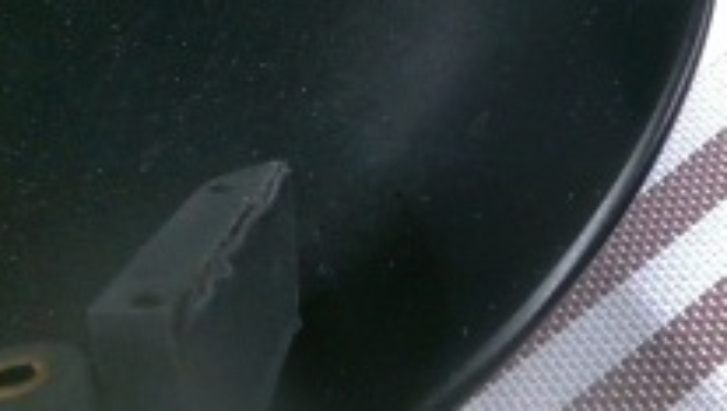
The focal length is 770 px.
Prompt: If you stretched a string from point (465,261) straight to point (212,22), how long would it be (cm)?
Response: 9.1 cm

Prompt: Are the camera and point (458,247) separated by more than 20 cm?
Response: no

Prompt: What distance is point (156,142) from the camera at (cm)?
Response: 16.0 cm

